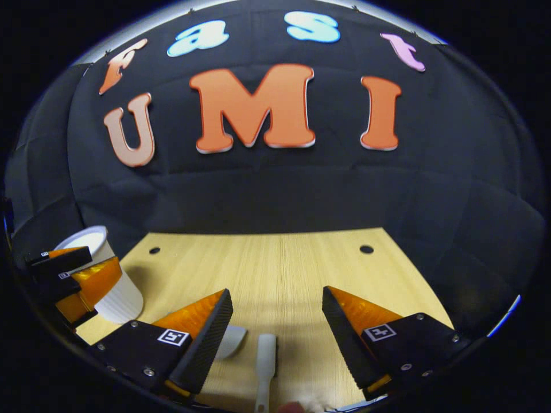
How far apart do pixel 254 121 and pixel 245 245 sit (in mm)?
443

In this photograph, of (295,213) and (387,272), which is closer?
(387,272)

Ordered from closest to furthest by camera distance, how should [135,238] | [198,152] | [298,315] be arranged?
[298,315]
[198,152]
[135,238]

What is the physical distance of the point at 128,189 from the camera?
52.5 centimetres

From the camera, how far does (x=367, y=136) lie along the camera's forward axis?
1.390ft

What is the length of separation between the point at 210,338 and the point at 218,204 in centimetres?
52.3

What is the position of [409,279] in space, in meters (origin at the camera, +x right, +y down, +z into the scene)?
(0.388, 0.234, 0.386)

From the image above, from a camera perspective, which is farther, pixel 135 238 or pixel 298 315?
pixel 135 238

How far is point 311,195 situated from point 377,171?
225 mm

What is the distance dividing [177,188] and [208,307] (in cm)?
52.4

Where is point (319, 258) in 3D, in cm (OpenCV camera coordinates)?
(13.5, 17.7, 52.5)

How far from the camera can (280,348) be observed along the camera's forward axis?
0.259m

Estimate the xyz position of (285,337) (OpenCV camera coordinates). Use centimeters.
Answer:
(2.3, 30.0, 28.3)

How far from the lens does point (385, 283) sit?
1.300ft

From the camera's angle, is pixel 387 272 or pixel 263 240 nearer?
pixel 387 272

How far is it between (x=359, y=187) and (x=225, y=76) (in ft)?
1.697

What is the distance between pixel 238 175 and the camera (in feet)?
1.680

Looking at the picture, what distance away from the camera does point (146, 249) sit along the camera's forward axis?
591 millimetres

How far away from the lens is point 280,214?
596mm

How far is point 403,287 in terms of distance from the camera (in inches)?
14.38

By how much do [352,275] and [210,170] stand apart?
52.1 centimetres

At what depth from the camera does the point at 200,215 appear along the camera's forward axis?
603mm

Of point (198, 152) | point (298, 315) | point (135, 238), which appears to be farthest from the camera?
point (135, 238)
